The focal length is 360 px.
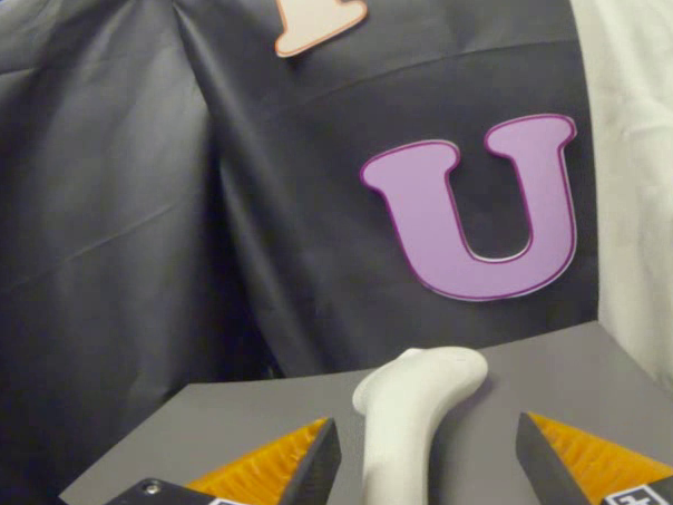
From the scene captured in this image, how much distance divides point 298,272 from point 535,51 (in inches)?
20.89

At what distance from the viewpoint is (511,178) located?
0.462 meters

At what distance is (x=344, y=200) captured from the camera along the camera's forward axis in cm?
54.7

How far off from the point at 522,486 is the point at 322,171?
20.14 inches

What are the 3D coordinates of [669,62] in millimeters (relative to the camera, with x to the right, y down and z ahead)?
(173, -132, 112)

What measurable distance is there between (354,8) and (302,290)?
527 mm

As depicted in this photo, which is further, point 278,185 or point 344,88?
point 278,185

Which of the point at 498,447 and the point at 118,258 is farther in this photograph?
the point at 118,258

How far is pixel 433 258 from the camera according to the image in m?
0.531

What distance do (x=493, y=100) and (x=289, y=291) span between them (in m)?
0.446

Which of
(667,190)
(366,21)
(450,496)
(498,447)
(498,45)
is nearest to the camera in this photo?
(667,190)

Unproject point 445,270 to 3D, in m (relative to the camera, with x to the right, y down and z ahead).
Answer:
(0.162, 0.030, 0.530)

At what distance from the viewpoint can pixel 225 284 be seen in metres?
0.534

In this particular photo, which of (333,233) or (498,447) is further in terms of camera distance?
(333,233)

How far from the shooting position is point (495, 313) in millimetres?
523

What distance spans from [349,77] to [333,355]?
0.505m

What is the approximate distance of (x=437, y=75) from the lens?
1.491ft

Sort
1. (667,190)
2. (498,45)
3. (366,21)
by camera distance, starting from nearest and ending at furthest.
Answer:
1. (667,190)
2. (498,45)
3. (366,21)

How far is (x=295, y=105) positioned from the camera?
1.739ft

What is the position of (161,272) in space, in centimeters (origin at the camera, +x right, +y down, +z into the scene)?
(-25.1, 2.8, 47.3)

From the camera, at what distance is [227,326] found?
529mm

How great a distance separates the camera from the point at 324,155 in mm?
538

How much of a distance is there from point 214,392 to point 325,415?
18.1 centimetres
